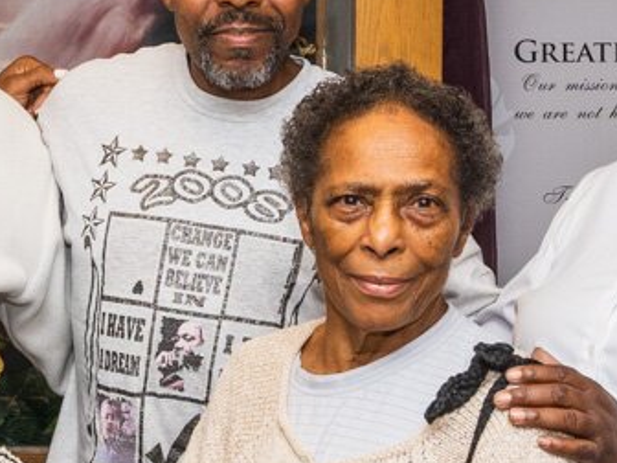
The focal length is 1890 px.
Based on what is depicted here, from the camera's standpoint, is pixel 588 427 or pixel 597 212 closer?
pixel 588 427

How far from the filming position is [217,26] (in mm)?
2662

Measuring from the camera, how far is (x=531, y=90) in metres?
3.91

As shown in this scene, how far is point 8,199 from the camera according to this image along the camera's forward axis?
2698 millimetres

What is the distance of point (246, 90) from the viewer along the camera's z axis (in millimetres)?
2700

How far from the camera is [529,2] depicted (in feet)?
12.8

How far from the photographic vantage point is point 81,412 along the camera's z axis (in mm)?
2754

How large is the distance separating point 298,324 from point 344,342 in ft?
1.12

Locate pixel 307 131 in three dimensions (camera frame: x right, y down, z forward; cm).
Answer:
(0, -11, 219)

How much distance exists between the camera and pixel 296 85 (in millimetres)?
2755

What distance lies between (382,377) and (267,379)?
0.50 feet

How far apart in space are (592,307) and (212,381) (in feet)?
1.92

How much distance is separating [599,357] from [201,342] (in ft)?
2.04

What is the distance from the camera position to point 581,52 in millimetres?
3919

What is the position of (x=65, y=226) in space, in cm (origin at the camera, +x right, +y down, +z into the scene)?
(-36, -1, 279)

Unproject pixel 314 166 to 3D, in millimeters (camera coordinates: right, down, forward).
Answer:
(4, -74, 2160)

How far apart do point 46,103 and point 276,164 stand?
0.43m

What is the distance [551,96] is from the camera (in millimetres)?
3915

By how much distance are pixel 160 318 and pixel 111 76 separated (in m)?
0.43
